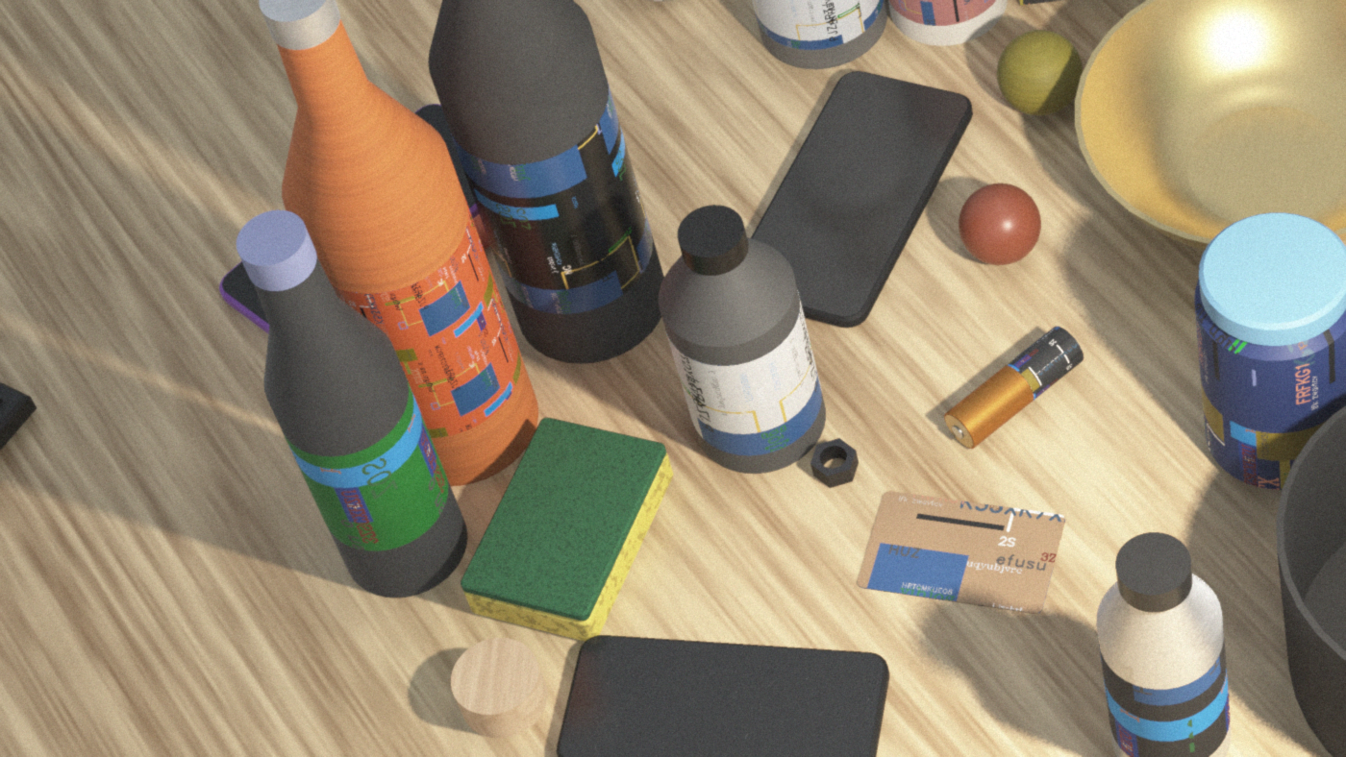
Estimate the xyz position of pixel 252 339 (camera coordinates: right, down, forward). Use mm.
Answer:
(-212, -20, 1593)

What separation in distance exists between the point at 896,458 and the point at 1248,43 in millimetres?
286

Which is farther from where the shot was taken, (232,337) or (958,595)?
(232,337)

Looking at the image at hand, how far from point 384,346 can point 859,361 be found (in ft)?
0.834

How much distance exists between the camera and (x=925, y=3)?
160.6cm

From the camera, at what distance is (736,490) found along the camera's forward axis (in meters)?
1.483

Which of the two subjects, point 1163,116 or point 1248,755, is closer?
point 1248,755

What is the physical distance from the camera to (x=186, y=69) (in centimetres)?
171.8

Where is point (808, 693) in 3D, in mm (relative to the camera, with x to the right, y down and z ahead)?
(60, 139, 1399)

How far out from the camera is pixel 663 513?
1.482 meters

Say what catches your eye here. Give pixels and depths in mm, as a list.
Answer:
- battery (1013, 387): 1466 mm
- jar (1270, 341): 1340 mm

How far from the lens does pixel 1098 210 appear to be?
1545mm

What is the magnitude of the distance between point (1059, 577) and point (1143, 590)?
0.171 metres

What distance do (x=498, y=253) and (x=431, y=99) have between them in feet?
0.647

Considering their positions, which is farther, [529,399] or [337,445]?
[529,399]

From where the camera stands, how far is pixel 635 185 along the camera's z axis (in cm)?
149.7

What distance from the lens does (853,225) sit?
61.27 inches

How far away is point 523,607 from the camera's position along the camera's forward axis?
144.2cm
